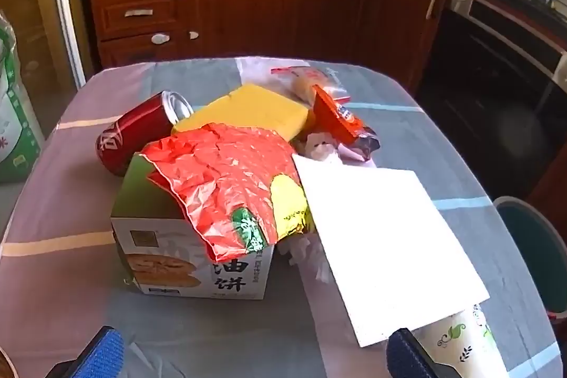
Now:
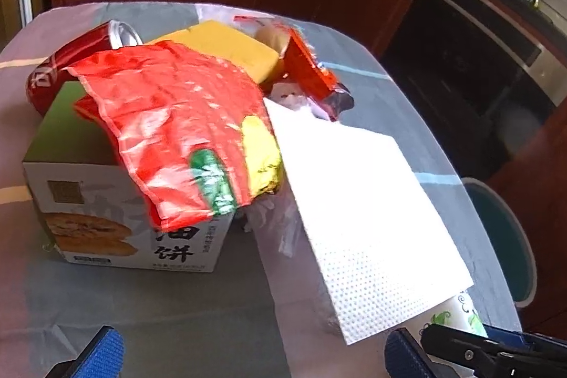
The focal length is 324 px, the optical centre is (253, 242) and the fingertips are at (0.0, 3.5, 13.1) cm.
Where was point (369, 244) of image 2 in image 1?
[384, 268]
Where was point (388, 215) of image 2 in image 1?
[403, 242]
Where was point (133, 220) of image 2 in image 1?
[197, 258]
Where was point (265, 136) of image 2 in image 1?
[292, 189]
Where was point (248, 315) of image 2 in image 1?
[292, 332]
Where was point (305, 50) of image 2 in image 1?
[330, 103]
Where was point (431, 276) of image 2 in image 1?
[445, 293]
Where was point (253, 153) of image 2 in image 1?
[279, 206]
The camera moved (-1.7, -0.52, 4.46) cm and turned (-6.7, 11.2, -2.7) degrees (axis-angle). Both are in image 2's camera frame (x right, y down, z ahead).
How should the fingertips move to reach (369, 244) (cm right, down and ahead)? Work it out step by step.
Match in image 1: (384, 268)
Lens distortion: too large to triangulate
Depth ≈ 15.9 cm
Right of the camera ≈ 6.0 cm
Down from the camera ≈ 0.1 cm
Offset = (right, down, depth) - fingertips = (6.0, 0.1, 15.9) - (0.0, 3.5, 13.1) = (6.0, -3.4, 2.8) cm
Between the fingers? no
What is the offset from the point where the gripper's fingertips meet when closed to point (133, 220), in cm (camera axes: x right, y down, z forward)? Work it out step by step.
Match in image 1: (197, 258)
Lens distortion: small
Without the rotation = (197, 258) rotated by (6.7, -11.2, 2.7) degrees = (129, 215)
Disparity in y = 215 - 220 = -5 px, too small to triangulate
Depth ≈ 14.6 cm
Right of the camera ≈ -5.7 cm
Down from the camera ≈ -1.0 cm
Offset = (right, down, depth) - fingertips = (-5.7, -1.0, 14.6) - (0.0, 3.5, 13.1) = (-5.7, -4.5, 1.5) cm
Between the fingers? no
